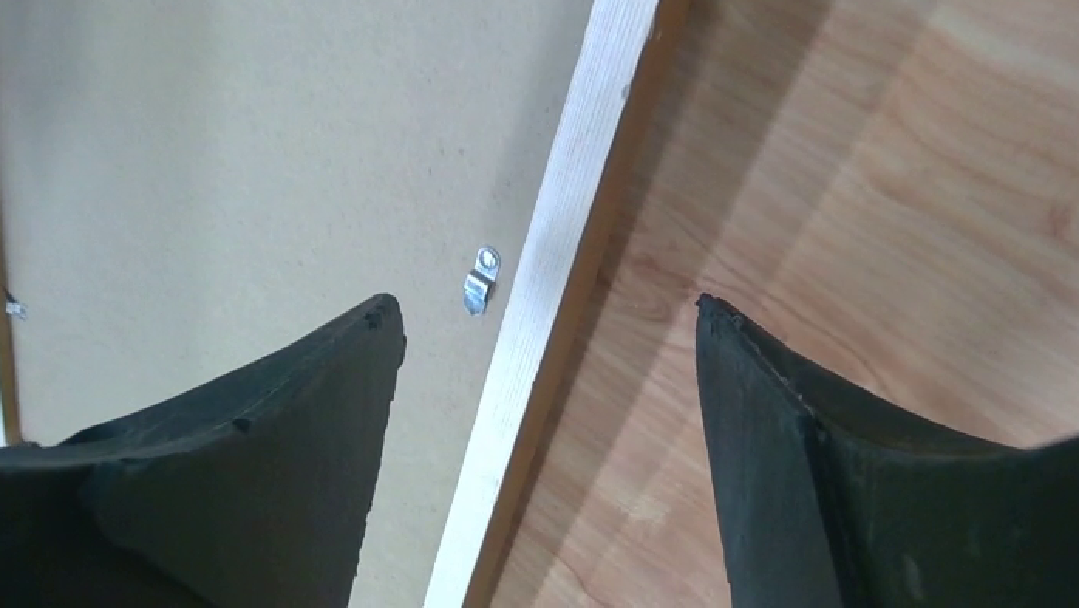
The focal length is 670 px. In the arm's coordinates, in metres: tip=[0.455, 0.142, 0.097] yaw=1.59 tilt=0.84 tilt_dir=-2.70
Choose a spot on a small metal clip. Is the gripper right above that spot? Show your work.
Small metal clip: at (479, 279)
Going straight down, the gripper lands at: (650, 260)
Gap right in the image ≈ -0.039 m
Gap up in the image ≈ -0.001 m
Image right, in the arm's axes = (cos(yaw), sin(yaw)) = (cos(1.59), sin(1.59)) = (-0.019, 1.000)
Image up, in the arm's axes = (-sin(yaw), cos(yaw)) = (-1.000, -0.019)
Move = gap right × image right + gap up × image up = -0.039 × (-0.019, 1.000) + (-0.001) × (-1.000, -0.019) = (0.002, -0.039) m
Target = tip + move = (0.455, 0.142) + (0.002, -0.039) = (0.457, 0.103) m
Length of the move = √(0.002² + (-0.039)²) = 0.039 m
Lined up (within 0.02 m)? 0.039 ≥ 0.02, so no
